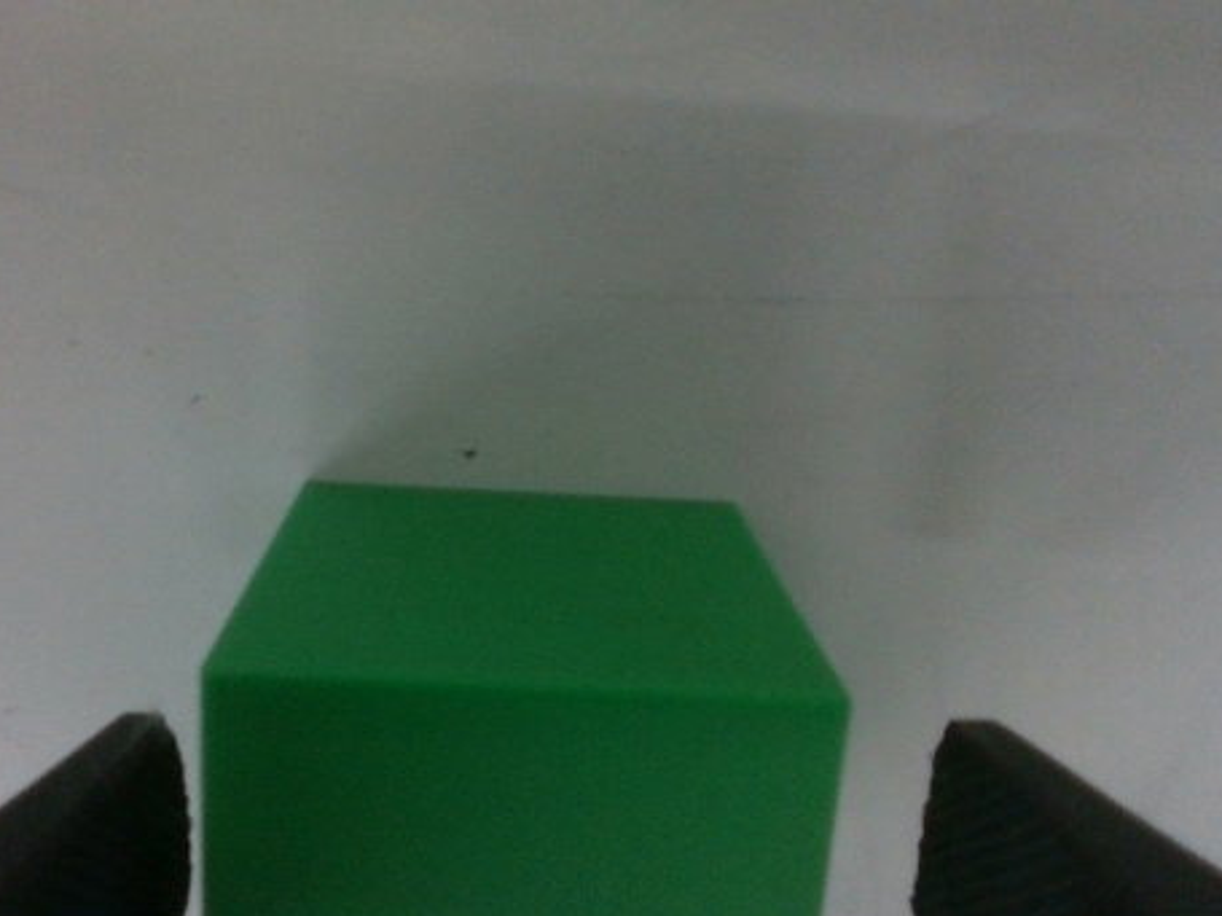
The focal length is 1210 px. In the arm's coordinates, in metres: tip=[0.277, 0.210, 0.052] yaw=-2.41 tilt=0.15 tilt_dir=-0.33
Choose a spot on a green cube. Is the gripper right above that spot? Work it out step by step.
Green cube: pixel (530, 702)
Spot straight below the gripper: (560, 805)
Gap right in the picture ≈ -0.003 m
Gap up in the picture ≈ 0.015 m
Picture right, in the arm's axes = (cos(yaw), sin(yaw)) = (cos(-2.41), sin(-2.41)) = (-0.744, -0.668)
Picture up, in the arm's axes = (-sin(yaw), cos(yaw)) = (0.668, -0.744)
Move = gap right × picture right + gap up × picture up = -0.003 × (-0.744, -0.668) + 0.015 × (0.668, -0.744) = (0.012, -0.009) m
New position = tip + move = (0.277, 0.210) + (0.012, -0.009) = (0.289, 0.201) m
Distance to move = √(0.012² + (-0.009)²) = 0.015 m
Lined up (within 0.02 m)? 0.015 < 0.02, so yes
